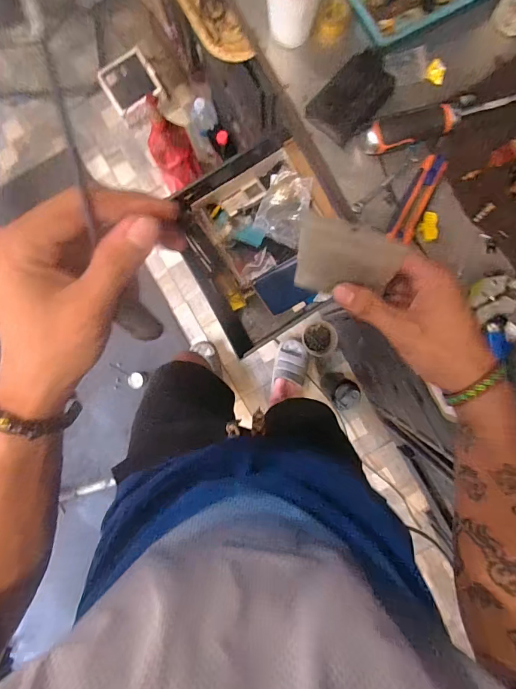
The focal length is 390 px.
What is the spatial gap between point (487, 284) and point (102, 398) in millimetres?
1290

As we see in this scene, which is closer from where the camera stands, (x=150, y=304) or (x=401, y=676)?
(x=401, y=676)

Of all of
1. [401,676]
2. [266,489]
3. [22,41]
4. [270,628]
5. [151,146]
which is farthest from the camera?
[22,41]

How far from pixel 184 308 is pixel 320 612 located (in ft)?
4.207

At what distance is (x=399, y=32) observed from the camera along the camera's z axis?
19.55 inches

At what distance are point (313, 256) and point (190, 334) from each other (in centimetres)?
117.2

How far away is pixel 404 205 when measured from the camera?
50.8 centimetres

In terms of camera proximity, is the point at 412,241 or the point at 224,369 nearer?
the point at 412,241

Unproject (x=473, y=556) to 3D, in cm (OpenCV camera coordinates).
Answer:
(17.8, 17.5, 32.3)

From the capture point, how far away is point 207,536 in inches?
12.21

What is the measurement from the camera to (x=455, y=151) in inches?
20.40

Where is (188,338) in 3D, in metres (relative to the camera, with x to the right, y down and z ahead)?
(-0.256, -0.023, 1.447)

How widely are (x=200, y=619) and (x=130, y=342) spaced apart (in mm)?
1273

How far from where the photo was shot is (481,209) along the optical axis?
501 millimetres

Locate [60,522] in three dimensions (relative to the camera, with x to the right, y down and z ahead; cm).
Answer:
(-74.1, 66.9, 146.8)

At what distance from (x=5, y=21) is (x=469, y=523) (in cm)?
192.9

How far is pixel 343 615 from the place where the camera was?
9.77 inches

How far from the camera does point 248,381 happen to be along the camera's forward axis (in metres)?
1.425

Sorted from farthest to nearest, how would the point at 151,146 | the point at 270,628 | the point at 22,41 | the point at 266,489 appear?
the point at 22,41, the point at 151,146, the point at 266,489, the point at 270,628

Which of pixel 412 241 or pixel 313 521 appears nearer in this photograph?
pixel 313 521

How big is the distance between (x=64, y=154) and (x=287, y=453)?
1510mm

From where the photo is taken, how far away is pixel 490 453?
293mm

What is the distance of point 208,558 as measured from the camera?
0.951 ft
